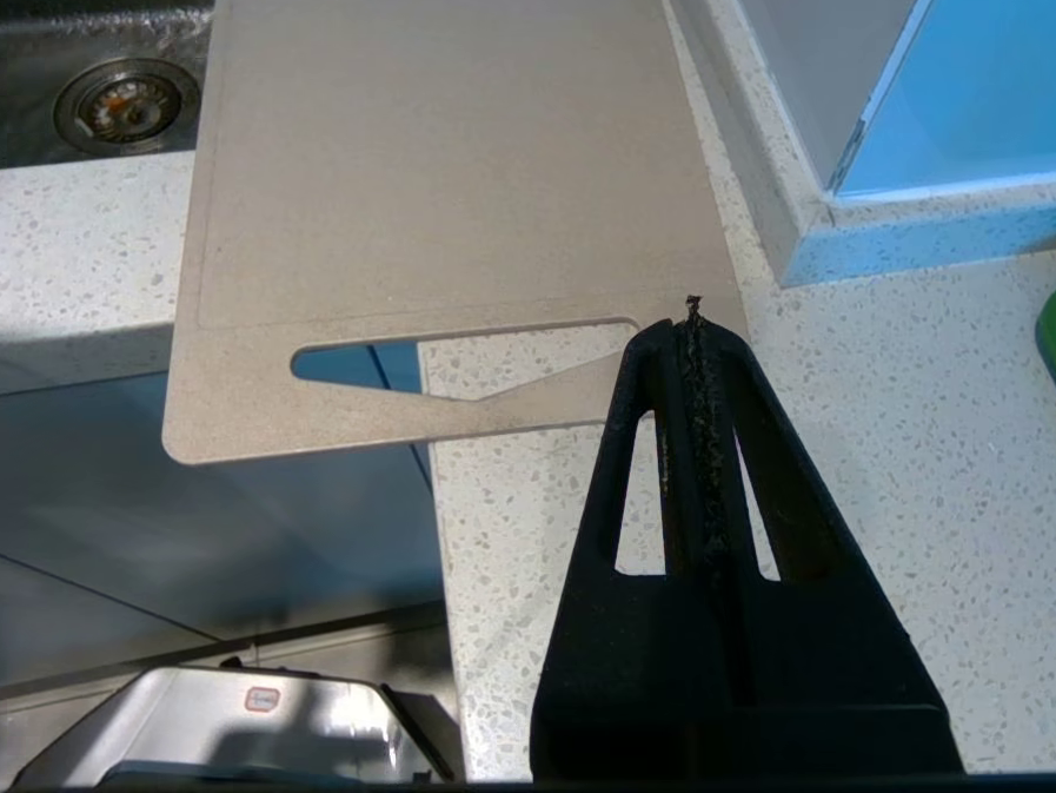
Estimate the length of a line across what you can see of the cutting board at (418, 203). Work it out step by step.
Actual span ~ 23.4 cm
Edge pixels: (191, 203), (714, 203)
Span in the image = 714 - 191 = 523 px
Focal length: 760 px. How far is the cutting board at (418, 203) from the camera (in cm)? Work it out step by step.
Depth = focal length * actual span / span in the image = 760 * 23.4 / 523 = 34.0 cm
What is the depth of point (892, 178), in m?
0.305
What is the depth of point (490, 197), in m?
0.343
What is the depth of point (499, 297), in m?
0.319
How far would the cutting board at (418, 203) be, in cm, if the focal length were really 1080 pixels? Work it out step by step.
Depth = focal length * actual span / span in the image = 1080 * 23.4 / 523 = 48.3 cm
